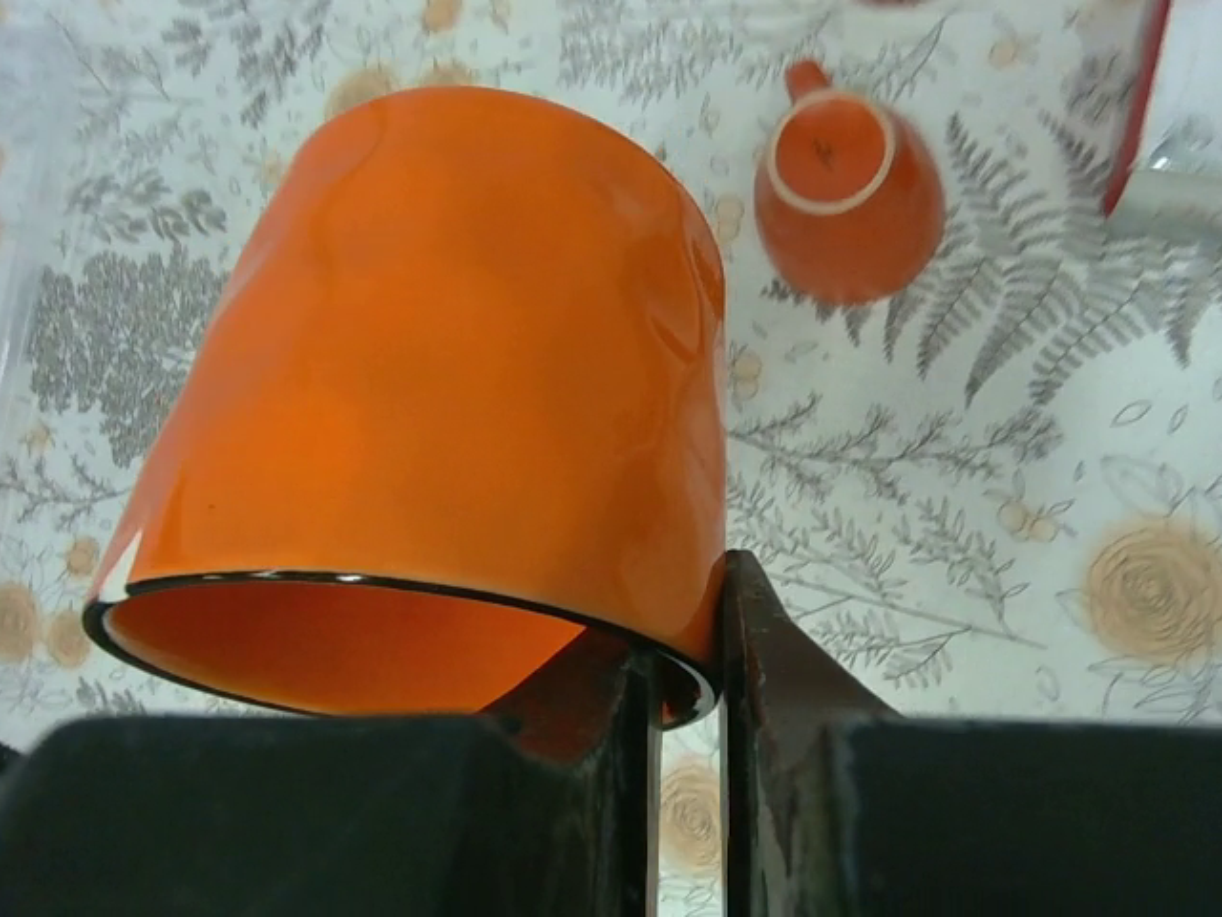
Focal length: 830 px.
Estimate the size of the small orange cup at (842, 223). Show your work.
True size ≈ 6.6 cm
Opposite edges: (820, 298), (878, 106)
Size in the image = sqrt((878 - 820)^2 + (298 - 106)^2) = 201 px
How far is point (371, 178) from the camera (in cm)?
11.3
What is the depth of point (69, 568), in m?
0.393
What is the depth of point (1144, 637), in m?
0.259
